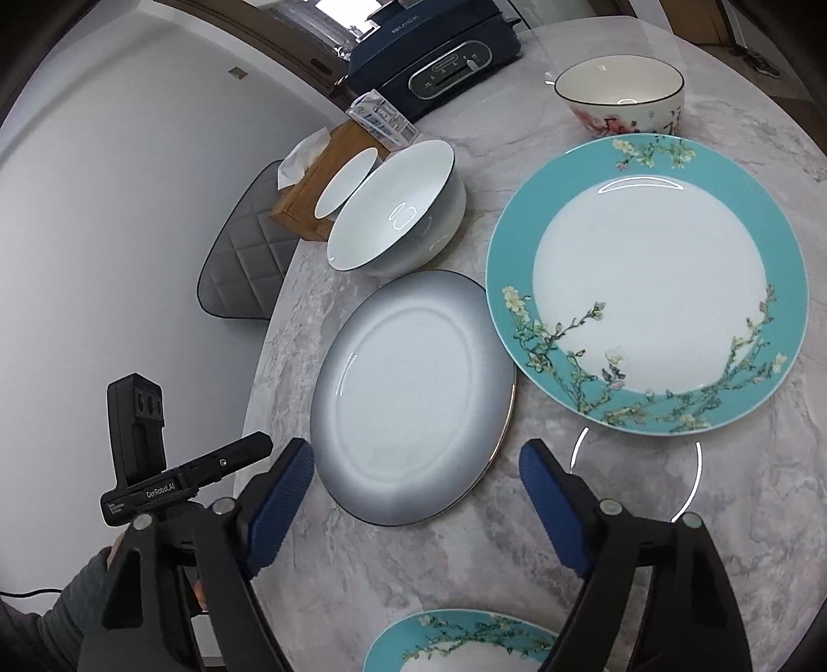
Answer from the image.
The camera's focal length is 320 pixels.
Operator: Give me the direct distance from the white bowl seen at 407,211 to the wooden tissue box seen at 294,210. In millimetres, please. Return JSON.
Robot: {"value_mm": 194}
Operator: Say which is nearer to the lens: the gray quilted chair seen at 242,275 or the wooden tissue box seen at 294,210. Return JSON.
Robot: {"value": "wooden tissue box"}
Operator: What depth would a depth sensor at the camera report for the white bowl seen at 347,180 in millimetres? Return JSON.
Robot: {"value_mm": 385}
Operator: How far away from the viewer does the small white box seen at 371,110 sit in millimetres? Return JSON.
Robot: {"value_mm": 365}
